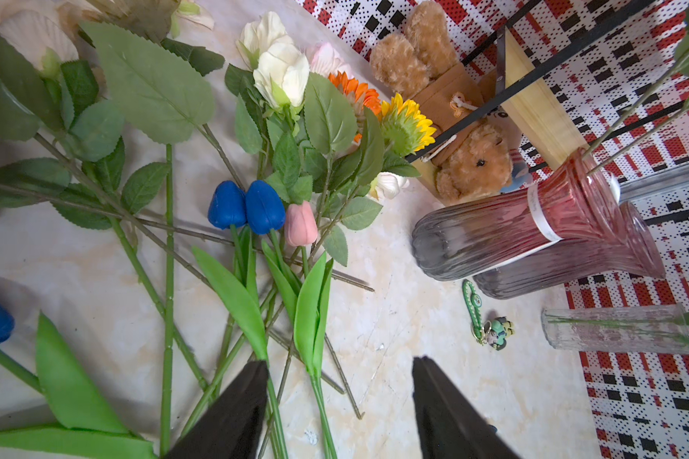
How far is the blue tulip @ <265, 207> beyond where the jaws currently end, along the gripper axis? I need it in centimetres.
I'd say 15.2 centimetres.
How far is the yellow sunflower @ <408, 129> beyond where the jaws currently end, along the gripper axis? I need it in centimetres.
I'd say 30.1 centimetres.
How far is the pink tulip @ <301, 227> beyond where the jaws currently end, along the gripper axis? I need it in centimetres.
I'd say 16.5 centimetres.
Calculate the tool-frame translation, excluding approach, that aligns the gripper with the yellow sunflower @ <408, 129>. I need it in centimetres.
Shift 9.2 centimetres right and 4.0 centimetres up.
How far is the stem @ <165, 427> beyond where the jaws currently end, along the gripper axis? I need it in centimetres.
I'd say 4.0 centimetres.
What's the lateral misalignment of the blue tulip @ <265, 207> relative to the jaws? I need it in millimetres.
67 millimetres left, approximately.
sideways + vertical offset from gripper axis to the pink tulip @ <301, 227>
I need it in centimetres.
Go 3.8 centimetres left and 2.7 centimetres down.
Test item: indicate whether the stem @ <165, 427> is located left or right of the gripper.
Left, judging by the image.
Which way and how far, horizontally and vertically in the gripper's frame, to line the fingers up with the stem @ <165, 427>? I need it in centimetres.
It's 12.3 centimetres left and 11.4 centimetres down in the gripper's frame.
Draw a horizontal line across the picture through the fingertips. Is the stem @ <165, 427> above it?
No.
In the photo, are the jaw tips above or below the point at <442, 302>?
The jaw tips appear below the point at <442, 302> in the photo.
